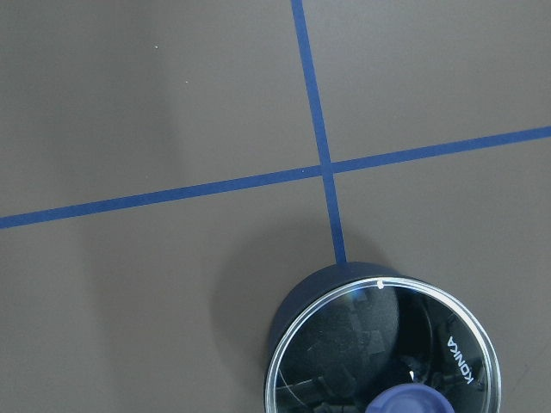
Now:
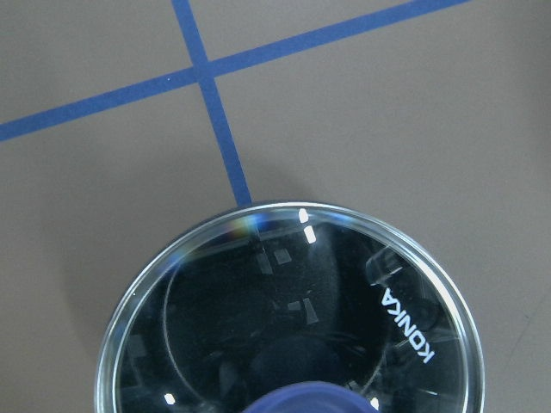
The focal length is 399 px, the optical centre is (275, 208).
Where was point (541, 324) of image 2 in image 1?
[537, 372]
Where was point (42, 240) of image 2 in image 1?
[200, 269]
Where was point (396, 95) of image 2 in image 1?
[454, 200]
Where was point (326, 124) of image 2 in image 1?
[404, 213]
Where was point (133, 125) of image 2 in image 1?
[274, 198]
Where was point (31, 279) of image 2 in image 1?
[188, 295]
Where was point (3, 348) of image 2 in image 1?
[159, 341]
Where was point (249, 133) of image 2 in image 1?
[351, 213]
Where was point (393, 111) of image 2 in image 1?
[450, 210]
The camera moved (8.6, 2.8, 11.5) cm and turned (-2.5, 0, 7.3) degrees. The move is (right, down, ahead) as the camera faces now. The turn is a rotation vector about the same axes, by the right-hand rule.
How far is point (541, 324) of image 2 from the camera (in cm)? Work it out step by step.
In image 1: (537, 372)
Lens distortion: small
Without the rotation = (537, 372) rotated by (2.5, 0, -7.3) degrees = (550, 318)
Disparity in x = 550 - 541 = 9 px, too small to triangulate
Depth by eye ≈ 28.0 cm
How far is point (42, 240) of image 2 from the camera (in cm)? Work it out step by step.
In image 1: (200, 269)
Lens distortion: small
Without the rotation = (200, 269) rotated by (2.5, 0, -7.3) degrees = (208, 260)
Disparity in x = 208 - 42 = 166 px
Pixels from centre = 208 - 275 = -67 px
Depth = (focal length · move right - pixels from centre · move ahead) / disparity = (399 · 8.6 - (-67) · 11.5) / 166 = (3431.4 - (-770.5)) / 166 = 4201.9 / 166 = 25.3 cm
